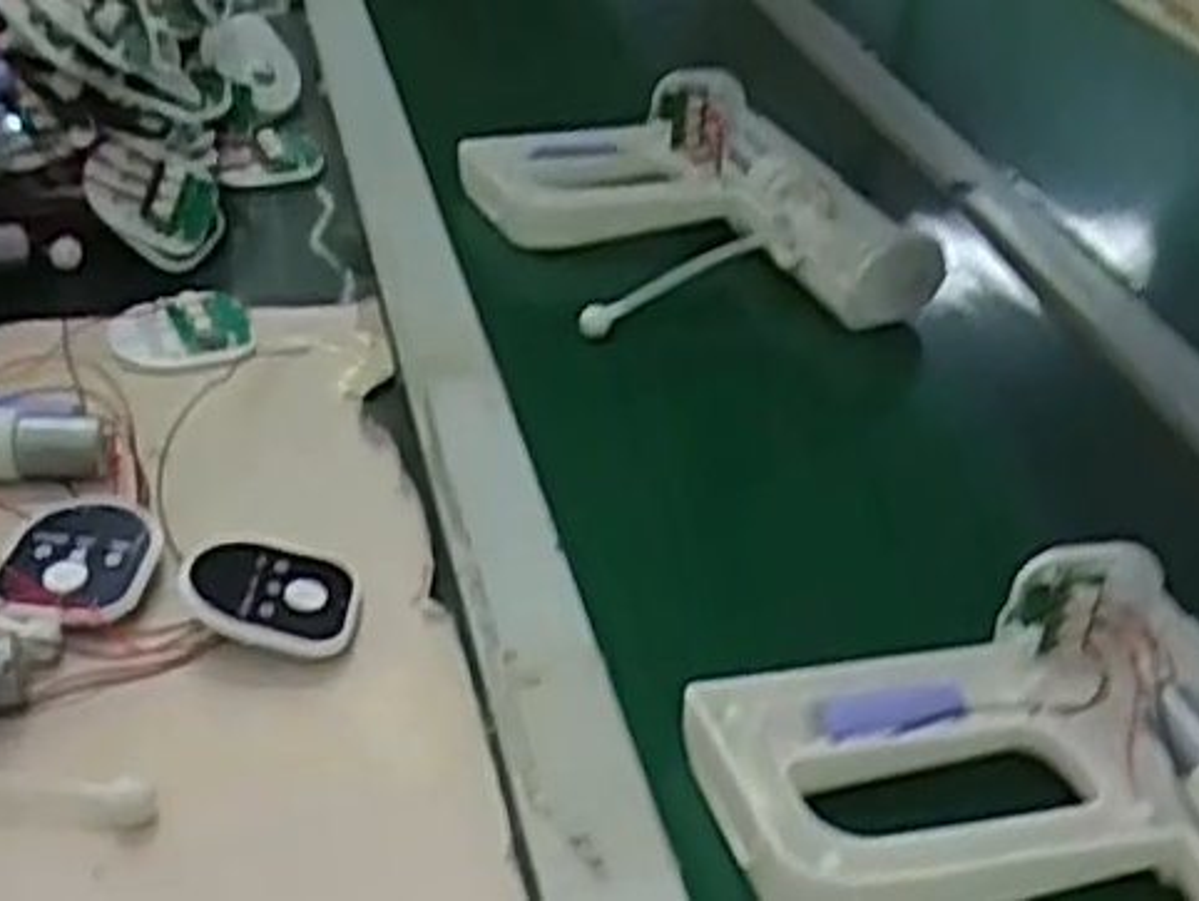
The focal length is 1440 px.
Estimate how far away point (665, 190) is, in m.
0.735
